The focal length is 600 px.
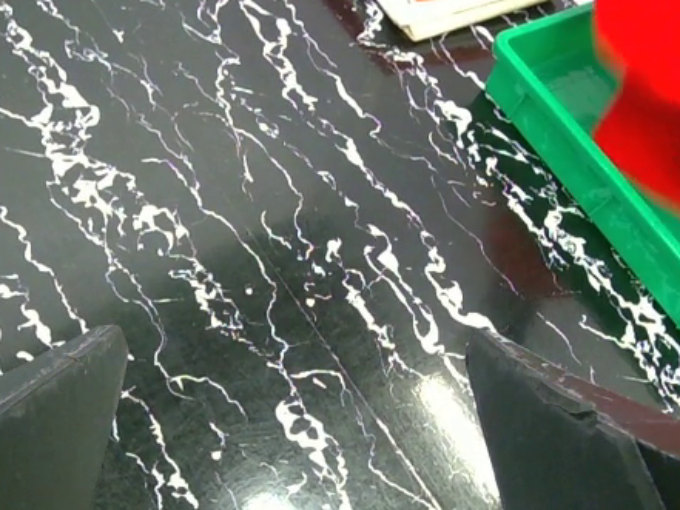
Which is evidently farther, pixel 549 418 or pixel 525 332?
pixel 525 332

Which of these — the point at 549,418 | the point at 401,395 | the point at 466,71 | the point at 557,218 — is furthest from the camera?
the point at 466,71

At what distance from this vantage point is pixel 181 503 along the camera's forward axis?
1.261 ft

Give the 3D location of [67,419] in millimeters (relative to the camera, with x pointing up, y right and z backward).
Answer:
(-31, -52, -110)

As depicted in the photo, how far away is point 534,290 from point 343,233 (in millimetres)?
174

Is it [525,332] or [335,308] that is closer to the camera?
[335,308]

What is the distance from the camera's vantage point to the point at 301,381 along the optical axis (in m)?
0.443

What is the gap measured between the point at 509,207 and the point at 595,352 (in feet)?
0.487

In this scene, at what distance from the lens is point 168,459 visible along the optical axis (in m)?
0.395

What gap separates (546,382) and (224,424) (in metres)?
0.341

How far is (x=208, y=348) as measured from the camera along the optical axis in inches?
17.19

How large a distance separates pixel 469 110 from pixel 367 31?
0.134 m

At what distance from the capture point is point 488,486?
0.441 m

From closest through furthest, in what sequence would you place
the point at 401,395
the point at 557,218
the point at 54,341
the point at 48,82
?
the point at 54,341, the point at 401,395, the point at 48,82, the point at 557,218

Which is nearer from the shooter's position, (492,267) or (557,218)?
(492,267)

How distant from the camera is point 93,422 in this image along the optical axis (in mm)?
124

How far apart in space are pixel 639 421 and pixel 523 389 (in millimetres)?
26

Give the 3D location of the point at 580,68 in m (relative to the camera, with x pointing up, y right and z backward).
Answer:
(0.203, 0.261, -0.673)

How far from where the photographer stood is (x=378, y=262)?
506mm

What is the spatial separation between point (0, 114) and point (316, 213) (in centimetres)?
27.5

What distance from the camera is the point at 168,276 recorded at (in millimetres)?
455

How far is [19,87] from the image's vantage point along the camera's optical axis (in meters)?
0.500

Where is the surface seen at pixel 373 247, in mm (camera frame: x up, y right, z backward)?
(6, 28, -511)
